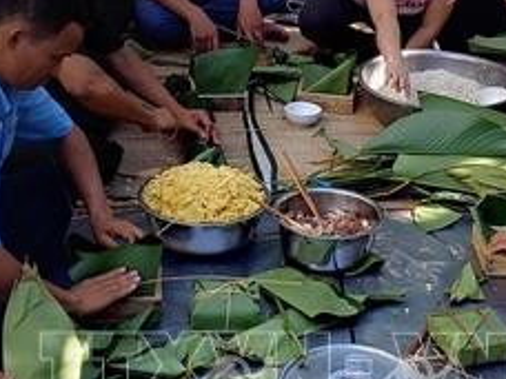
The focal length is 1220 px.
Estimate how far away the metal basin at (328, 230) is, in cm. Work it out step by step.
Edge pixels: (272, 213), (381, 213)
True size ≈ 30.4 cm
Size in the image = 381 - 272 = 109 px
Depth = focal length * true size / size in the image = 1220 * 30.4 / 109 = 340.3 cm
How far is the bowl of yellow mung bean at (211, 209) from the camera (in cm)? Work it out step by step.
Edge pixels: (140, 202), (266, 203)
True size ≈ 35.8 cm
Size in the image = sqrt((266 - 140)^2 + (203 - 202)^2) = 126 px
Depth = focal length * true size / size in the image = 1220 * 35.8 / 126 = 346.6 cm
